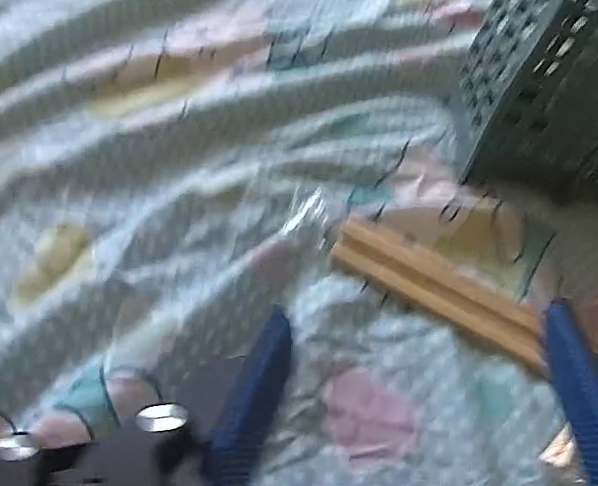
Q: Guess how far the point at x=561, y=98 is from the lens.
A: 198 millimeters
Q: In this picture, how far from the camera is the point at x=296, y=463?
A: 153 millimeters
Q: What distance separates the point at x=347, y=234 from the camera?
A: 203 millimeters
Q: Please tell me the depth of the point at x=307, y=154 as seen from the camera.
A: 226 millimeters
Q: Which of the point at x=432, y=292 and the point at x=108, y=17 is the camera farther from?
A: the point at x=108, y=17
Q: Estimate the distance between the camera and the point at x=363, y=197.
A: 220 millimeters
